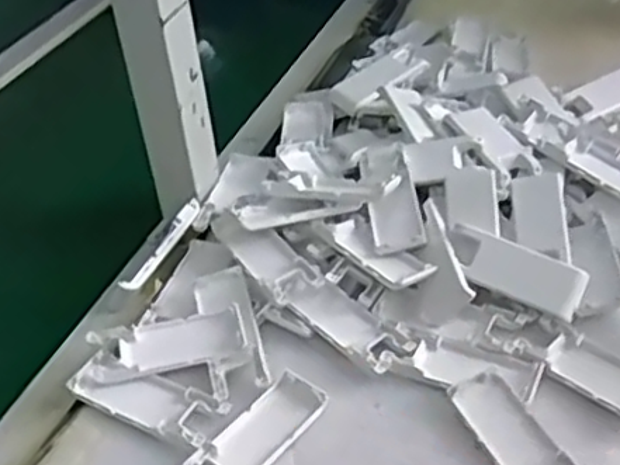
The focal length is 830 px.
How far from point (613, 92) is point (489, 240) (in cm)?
29.8

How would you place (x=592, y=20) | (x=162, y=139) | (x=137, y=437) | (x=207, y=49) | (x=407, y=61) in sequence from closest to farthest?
(x=137, y=437)
(x=162, y=139)
(x=407, y=61)
(x=592, y=20)
(x=207, y=49)

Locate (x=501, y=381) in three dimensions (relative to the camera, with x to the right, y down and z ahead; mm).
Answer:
(125, 98, 538)

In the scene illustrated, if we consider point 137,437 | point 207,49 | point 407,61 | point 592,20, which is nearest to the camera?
point 137,437

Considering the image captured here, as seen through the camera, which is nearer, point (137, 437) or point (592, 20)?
point (137, 437)

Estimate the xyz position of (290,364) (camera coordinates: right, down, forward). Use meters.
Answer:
(-0.013, 0.090, 0.568)

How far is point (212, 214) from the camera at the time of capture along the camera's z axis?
66.2cm

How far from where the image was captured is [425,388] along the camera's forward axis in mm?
553

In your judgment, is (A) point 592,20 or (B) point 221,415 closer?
(B) point 221,415

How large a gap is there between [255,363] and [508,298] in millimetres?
186

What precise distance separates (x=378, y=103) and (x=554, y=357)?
12.18 inches

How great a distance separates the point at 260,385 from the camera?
555 mm

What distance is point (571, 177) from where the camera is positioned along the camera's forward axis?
68.6 cm

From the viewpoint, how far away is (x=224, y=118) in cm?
122.5

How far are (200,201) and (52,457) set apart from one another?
236 millimetres

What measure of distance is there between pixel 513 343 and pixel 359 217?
0.158 meters

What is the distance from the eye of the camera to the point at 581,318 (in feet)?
1.883

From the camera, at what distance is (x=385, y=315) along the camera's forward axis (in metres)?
0.604

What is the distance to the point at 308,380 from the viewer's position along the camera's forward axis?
55.6 cm

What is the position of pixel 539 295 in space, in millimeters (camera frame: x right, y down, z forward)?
(164, 45, 585)

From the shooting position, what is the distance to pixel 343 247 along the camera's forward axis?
62.5 centimetres

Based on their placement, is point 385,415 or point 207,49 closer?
point 385,415

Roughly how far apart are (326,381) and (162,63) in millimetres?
256
